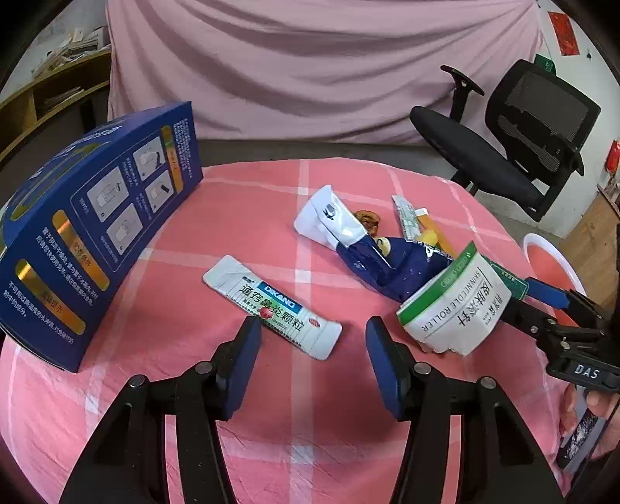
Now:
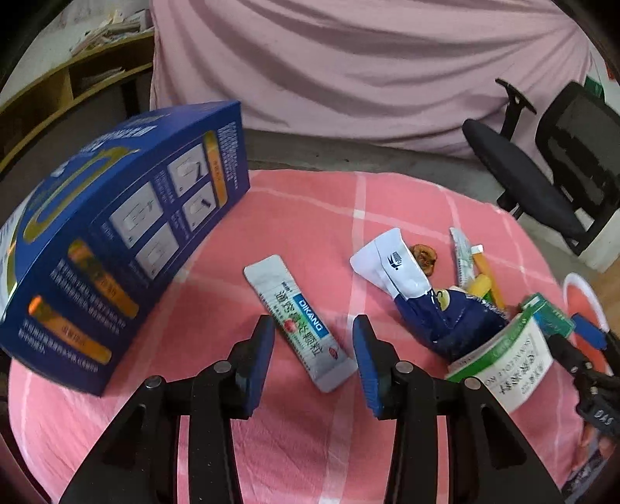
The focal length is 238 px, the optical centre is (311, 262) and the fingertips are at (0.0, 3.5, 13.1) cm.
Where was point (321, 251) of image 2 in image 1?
[269, 223]
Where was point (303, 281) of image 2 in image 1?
[253, 249]
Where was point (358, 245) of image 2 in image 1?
[300, 211]
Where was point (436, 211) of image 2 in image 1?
[379, 183]
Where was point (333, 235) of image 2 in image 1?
[279, 209]
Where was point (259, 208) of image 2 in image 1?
[212, 195]
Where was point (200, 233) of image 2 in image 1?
[161, 215]
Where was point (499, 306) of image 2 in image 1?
[445, 251]
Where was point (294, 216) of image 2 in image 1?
[243, 198]
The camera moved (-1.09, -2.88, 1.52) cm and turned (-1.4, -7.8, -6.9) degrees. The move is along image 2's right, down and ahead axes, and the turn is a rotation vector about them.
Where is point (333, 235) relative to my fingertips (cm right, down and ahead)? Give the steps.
Match in image 1: (279, 209)
Lens distortion: small
Without the rotation = (279, 209) rotated by (1.4, 7.8, 6.9) degrees = (318, 202)
Parallax in y = 202 - 235 = -33 px
Pixels from centre = 202 - 262 = -60 px
Depth = (focal length × move down - pixels from centre × move ahead) / parallax = (238 × (-2.88) - (-60) × 1.52) / (-33) = (-685.44 - (-91.2)) / (-33) = -594.24 / (-33) = 18.0 cm
Right of the camera = (x - centre x) × depth / focal length = (333 - 311) × 18.0 / 238 = 1.7 cm
Down from the camera = (y - centre y) × depth / focal length = (235 - 262) × 18.0 / 238 = -2.0 cm
Offset = (right, down, depth) - fingertips = (1.7, -2.0, 18.0) - (0.0, 3.5, 13.1) = (1.7, -5.5, 4.9) cm
Between the fingers? no
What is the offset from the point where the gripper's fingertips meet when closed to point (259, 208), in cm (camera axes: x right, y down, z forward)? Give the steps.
Match in image 1: (212, 195)
Lens distortion: too large to triangulate
Depth by eye ≈ 17.8 cm
Right of the camera = (x - centre x) × depth / focal length = (259 - 311) × 17.8 / 238 = -3.9 cm
Down from the camera = (y - centre y) × depth / focal length = (208 - 262) × 17.8 / 238 = -4.0 cm
Offset = (right, down, depth) - fingertips = (-3.9, -4.0, 17.8) - (0.0, 3.5, 13.1) = (-3.9, -7.5, 4.7) cm
Between the fingers? no
